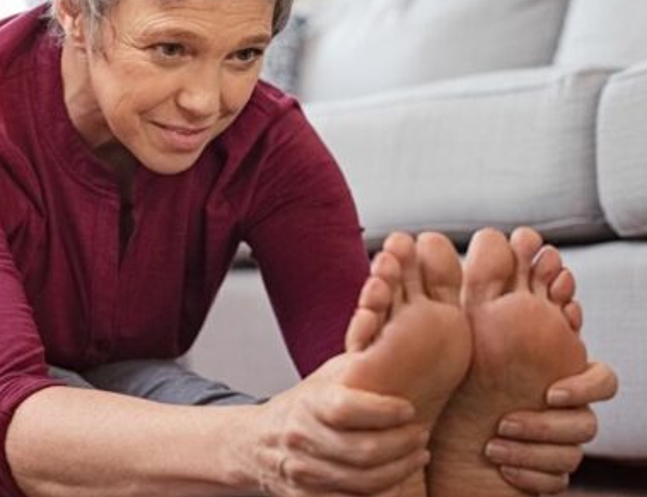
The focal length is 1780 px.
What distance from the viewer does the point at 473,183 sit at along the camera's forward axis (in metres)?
2.34

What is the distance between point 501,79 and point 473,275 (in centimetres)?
119

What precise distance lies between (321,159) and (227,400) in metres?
0.27

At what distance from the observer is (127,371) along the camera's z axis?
1765 millimetres

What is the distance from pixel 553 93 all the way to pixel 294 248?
26.6 inches

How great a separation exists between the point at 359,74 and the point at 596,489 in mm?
1216

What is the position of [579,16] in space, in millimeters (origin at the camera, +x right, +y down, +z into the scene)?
(439, -398, 3057)

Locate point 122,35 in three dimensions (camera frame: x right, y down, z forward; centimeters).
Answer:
(-17, -18, 149)

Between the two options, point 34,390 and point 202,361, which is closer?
point 34,390

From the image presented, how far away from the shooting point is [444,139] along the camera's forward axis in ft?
7.93

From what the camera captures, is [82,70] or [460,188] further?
[460,188]

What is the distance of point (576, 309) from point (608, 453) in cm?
88

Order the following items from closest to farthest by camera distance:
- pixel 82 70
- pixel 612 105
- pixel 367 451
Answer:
pixel 367 451, pixel 82 70, pixel 612 105

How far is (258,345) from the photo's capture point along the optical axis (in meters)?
2.65

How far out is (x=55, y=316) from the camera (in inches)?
67.2

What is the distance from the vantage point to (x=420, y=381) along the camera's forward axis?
1.23 m

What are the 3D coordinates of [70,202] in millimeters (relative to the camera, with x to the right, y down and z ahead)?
(-236, -43, 1653)

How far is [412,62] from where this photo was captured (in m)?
3.17

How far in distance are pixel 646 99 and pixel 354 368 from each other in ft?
3.36

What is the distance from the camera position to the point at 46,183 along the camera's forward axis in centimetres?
164

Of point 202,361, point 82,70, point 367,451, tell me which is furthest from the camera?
point 202,361

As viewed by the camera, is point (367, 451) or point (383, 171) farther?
point (383, 171)

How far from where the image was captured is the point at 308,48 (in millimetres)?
3383
